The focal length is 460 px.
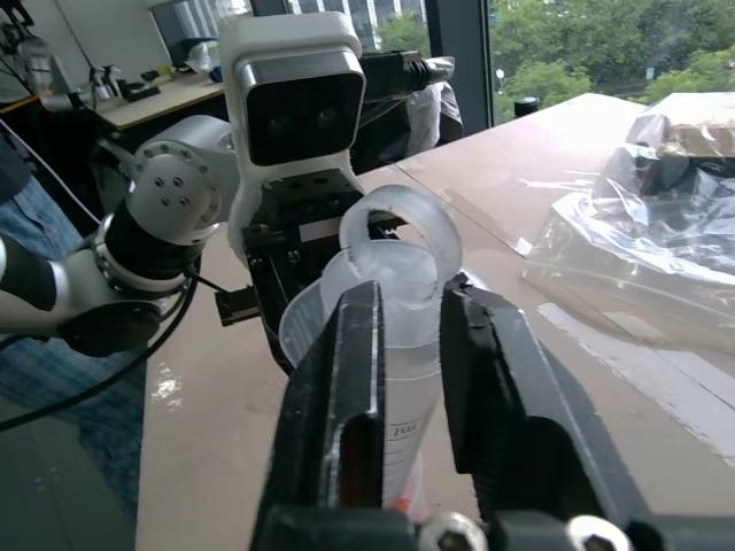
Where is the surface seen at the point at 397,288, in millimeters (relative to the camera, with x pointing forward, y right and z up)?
(112, 9, -3)

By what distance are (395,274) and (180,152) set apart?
191 mm

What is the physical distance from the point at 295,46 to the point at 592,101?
0.689 m

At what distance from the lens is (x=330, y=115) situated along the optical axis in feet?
0.546

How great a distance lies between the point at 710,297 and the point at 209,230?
357mm

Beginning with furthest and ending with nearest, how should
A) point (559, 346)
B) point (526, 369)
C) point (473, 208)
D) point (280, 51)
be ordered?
point (473, 208) > point (559, 346) > point (280, 51) > point (526, 369)

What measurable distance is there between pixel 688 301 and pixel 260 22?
0.345 m

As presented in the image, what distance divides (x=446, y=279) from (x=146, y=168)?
0.723 feet

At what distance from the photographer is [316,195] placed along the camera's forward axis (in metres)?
0.186

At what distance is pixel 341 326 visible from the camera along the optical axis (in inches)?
3.06

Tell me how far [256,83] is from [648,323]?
0.326 metres

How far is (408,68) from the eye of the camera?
0.187 m

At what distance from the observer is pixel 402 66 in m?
0.186

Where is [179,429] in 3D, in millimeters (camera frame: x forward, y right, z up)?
(369, -146, -126)

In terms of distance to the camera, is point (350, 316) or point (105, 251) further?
point (105, 251)

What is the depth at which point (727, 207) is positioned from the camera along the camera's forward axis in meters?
0.348

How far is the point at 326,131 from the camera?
0.567ft

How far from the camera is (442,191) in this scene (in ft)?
1.904

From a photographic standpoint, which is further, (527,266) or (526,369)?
(527,266)

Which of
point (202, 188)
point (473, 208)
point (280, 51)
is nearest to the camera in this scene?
point (280, 51)

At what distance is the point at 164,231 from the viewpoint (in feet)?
0.920

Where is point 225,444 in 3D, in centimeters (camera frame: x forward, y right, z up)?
(34.5, -10.2, -12.9)

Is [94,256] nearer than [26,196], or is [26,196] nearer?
[94,256]
